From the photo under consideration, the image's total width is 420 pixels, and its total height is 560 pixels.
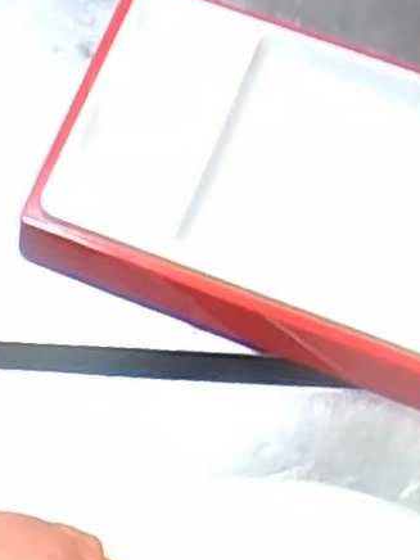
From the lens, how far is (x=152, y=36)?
55.7 cm

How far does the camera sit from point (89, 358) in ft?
1.782

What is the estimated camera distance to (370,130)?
0.549 metres

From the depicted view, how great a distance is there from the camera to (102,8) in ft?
2.066

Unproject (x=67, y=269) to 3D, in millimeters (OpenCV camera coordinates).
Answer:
(-87, -6, 548)

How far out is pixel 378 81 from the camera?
554 mm

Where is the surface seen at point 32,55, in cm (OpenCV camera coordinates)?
(-11.9, -14.9, 61.4)

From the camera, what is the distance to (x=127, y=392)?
1.764 ft

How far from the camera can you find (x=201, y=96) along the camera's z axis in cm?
55.4

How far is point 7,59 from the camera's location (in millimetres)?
614

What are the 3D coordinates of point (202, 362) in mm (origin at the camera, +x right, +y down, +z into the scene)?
(-5, 50, 545)

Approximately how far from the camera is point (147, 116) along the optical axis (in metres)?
0.548
